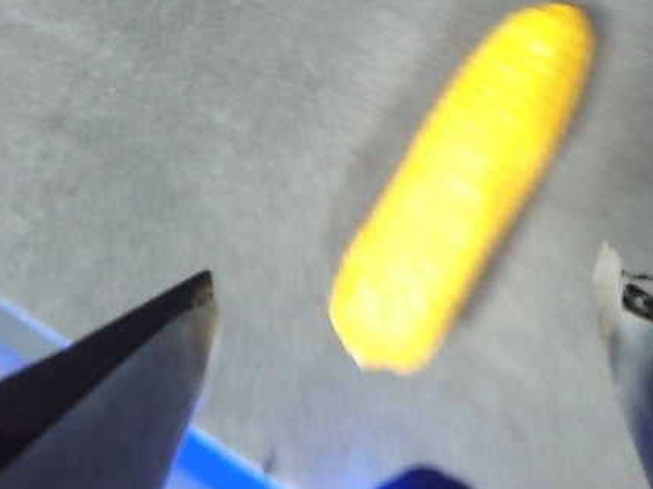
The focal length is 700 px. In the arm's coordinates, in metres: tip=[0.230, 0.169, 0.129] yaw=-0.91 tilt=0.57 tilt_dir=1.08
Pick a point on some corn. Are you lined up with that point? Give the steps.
Corn: pixel (466, 188)
Where the gripper would land: (494, 274)
Error right in the picture ~ -0.005 m
Error up in the picture ~ 0.028 m
Picture right, in the arm's axes = (cos(yaw), sin(yaw)) = (cos(-0.91), sin(-0.91)) = (0.614, -0.790)
Picture up, in the arm's axes = (-sin(yaw), cos(yaw)) = (0.790, 0.614)
Move = error right * picture right + error up * picture up = -0.005 * (0.614, -0.790) + 0.028 * (0.790, 0.614) = (0.019, 0.021) m
Target = tip + move = (0.230, 0.169) + (0.019, 0.021) = (0.249, 0.190) m
Length of the move = sqrt(0.019**2 + 0.021**2) = 0.028 m
Lined up (within 0.02 m)? 0.028 >= 0.02, so no
